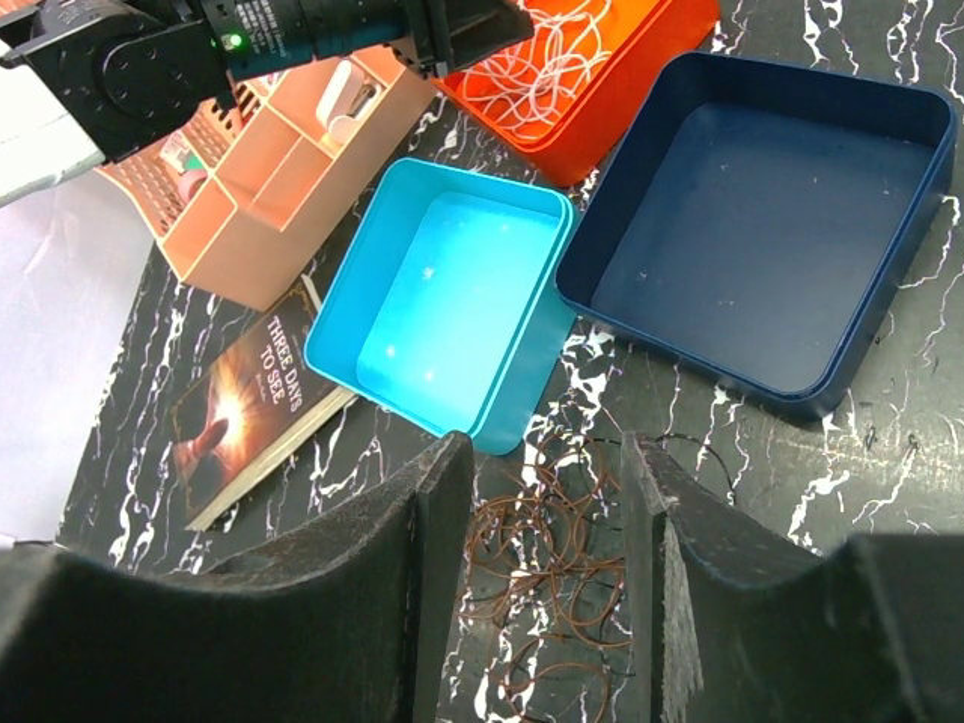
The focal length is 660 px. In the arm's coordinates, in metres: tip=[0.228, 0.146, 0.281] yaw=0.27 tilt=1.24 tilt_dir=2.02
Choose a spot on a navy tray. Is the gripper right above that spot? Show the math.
Navy tray: pixel (768, 196)
Going straight down, the gripper lands at: (778, 528)
Error right in the image ~ 0.018 m
Error up in the image ~ 0.211 m
Image right, in the arm's axes = (cos(yaw), sin(yaw)) = (cos(0.27), sin(0.27)) = (0.964, 0.267)
Image up, in the arm's axes = (-sin(yaw), cos(yaw)) = (-0.267, 0.964)
Move = error right * image right + error up * image up = 0.018 * (0.964, 0.267) + 0.211 * (-0.267, 0.964) = (-0.039, 0.208) m
Target = tip + move = (0.228, 0.146) + (-0.039, 0.208) = (0.189, 0.354) m
Length of the move = sqrt((-0.039)**2 + 0.208**2) = 0.212 m
Lined up (within 0.02 m)? 0.212 >= 0.02, so no
